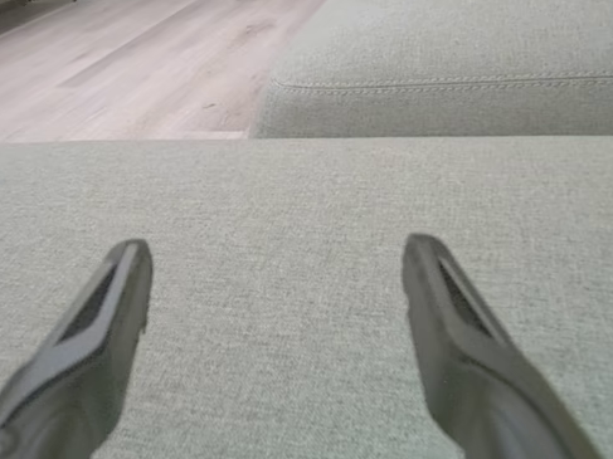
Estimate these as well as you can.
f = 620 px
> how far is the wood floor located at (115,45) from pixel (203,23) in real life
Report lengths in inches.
Roughly 12.9 in in a straight line.
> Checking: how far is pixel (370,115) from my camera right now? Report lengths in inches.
Roughly 20.9 in from the viewpoint.
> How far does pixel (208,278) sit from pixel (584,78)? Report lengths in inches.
Roughly 15.1 in.
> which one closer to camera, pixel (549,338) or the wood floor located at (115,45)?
Should be pixel (549,338).
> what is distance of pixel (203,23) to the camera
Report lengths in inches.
It's about 86.2 in away.
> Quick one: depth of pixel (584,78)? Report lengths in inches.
Roughly 19.2 in.
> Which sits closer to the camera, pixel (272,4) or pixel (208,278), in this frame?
Closer: pixel (208,278)
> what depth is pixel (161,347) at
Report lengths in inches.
It's roughly 8.0 in from the lens.
